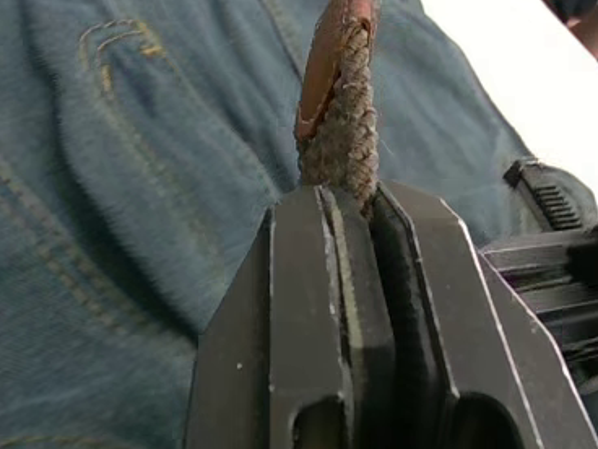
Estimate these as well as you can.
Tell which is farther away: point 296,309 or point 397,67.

point 397,67

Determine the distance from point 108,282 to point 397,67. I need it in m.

~0.227 metres

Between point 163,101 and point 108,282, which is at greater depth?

point 163,101

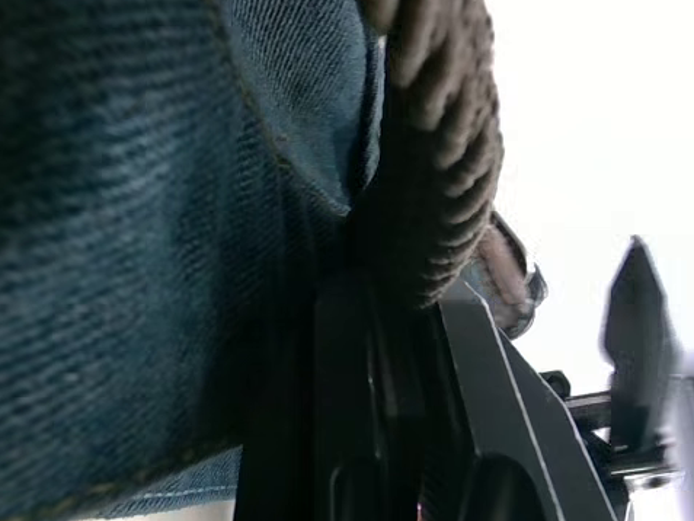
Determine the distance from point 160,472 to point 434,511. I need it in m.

~0.034 metres

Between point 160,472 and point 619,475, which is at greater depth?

point 619,475

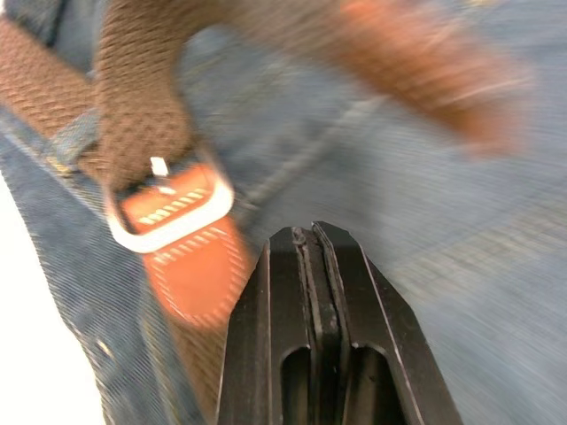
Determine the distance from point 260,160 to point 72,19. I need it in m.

~0.138 metres

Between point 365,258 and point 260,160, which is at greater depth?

point 260,160

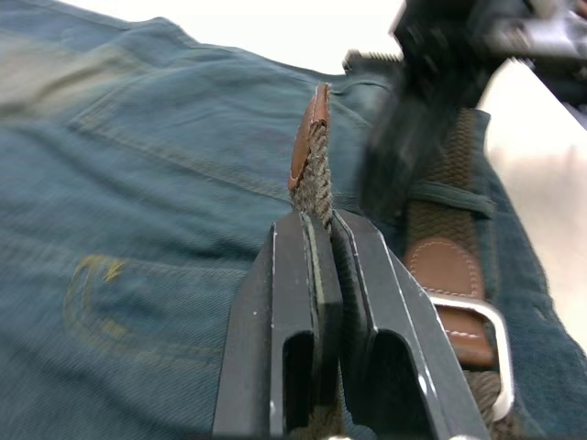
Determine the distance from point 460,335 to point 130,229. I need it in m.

~0.146 metres

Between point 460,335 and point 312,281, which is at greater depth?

point 460,335

